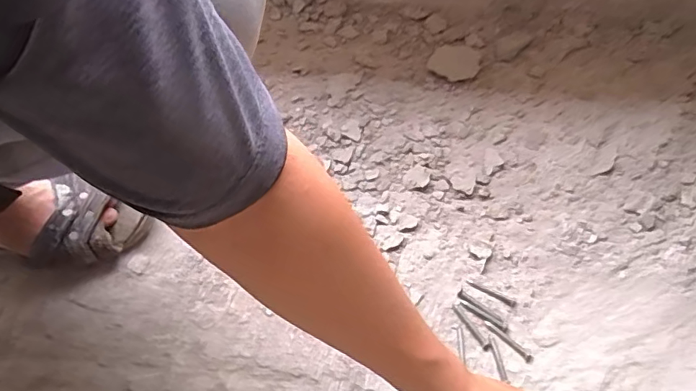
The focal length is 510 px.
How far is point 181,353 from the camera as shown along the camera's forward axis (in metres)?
0.50

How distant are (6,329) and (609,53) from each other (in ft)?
2.43

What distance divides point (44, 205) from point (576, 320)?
0.54m

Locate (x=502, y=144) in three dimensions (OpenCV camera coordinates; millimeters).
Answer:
(176, -58, 584)

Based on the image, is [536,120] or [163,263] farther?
[536,120]

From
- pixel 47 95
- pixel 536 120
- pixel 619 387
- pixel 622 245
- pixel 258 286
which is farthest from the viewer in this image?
pixel 536 120

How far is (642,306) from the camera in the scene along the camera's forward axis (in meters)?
0.49

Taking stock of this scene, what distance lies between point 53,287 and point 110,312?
71mm

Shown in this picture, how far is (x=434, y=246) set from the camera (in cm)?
53.5

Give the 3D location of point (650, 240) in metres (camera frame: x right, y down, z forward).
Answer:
(0.305, 0.046, 0.518)

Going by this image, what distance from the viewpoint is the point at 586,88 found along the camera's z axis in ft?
2.01

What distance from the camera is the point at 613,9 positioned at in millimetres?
642

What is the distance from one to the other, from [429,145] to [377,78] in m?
0.12

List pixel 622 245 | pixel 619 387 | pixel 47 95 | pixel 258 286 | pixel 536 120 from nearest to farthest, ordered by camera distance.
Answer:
pixel 47 95 → pixel 258 286 → pixel 619 387 → pixel 622 245 → pixel 536 120

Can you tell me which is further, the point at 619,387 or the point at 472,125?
the point at 472,125

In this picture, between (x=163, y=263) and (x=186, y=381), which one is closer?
(x=186, y=381)

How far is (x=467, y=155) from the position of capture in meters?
0.58

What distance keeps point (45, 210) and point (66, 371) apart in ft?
0.54

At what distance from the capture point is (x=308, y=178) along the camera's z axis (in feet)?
0.86

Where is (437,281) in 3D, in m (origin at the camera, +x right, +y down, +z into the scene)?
(0.091, 0.087, 0.519)

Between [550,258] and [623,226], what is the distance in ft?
0.27

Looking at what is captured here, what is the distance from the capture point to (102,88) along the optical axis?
18.4 centimetres

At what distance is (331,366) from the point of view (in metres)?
0.48
